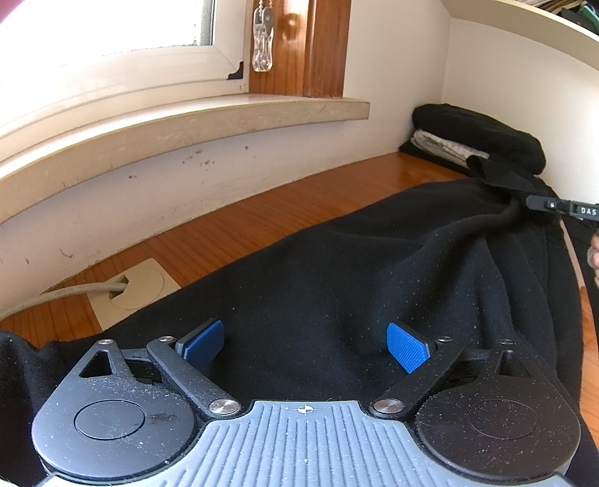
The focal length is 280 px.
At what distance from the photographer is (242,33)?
293 millimetres

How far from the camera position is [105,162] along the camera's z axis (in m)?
0.149

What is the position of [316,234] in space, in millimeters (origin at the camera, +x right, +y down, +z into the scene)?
(8, -15, 218)

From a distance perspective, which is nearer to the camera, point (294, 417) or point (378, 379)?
point (294, 417)

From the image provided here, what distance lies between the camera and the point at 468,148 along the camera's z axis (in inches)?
20.43

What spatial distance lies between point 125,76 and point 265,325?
30.3cm

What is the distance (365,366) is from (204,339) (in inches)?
2.99

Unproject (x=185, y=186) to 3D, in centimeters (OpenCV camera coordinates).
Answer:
(-11.8, -6.6, 25.3)

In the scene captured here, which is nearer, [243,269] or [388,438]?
[388,438]

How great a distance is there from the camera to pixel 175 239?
0.807 feet

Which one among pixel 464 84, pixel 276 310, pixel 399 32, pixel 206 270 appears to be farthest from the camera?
pixel 464 84

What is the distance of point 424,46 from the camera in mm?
499

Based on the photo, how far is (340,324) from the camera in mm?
148

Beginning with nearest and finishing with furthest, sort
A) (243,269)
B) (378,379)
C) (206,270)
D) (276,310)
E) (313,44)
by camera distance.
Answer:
(378,379) → (276,310) → (243,269) → (206,270) → (313,44)

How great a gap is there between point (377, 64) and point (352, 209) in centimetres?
30.5

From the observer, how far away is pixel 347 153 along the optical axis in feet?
1.491

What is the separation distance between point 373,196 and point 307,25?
0.244 meters

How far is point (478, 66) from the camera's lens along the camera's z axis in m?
0.587

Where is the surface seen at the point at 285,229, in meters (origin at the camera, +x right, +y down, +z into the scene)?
(-0.021, -0.024, 0.276)

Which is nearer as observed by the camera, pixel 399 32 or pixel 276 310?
pixel 276 310

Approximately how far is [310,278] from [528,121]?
862 millimetres

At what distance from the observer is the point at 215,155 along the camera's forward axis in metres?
0.264

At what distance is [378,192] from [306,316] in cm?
27.6
